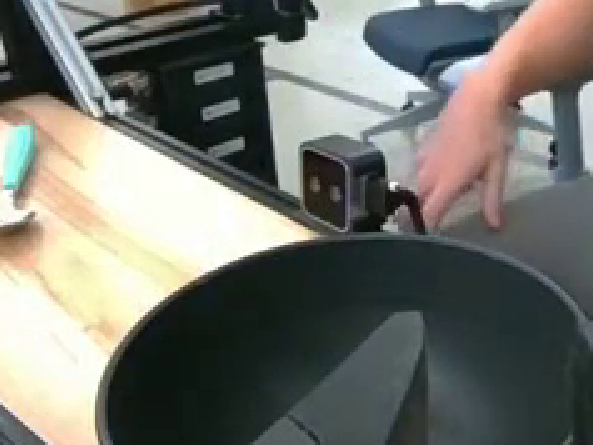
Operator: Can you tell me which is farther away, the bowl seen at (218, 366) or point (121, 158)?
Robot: Point (121, 158)
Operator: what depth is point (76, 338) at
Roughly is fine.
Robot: 41 cm
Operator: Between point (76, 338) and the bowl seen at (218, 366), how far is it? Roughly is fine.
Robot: 13 cm
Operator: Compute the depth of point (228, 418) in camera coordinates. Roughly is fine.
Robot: 30 cm
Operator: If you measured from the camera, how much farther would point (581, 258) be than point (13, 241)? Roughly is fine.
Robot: 11 cm
